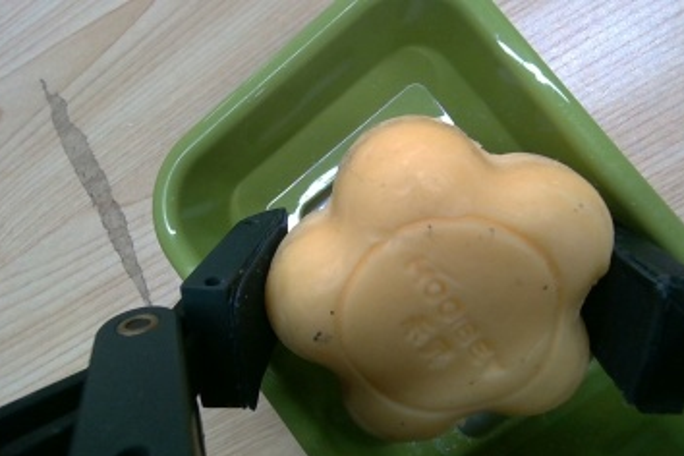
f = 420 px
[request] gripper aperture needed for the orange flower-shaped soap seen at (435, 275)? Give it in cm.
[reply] 5.8cm
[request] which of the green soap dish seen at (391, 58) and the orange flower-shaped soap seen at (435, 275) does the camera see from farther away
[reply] the green soap dish
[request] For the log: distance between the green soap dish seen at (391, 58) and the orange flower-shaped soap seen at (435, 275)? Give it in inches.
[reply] 2.8in
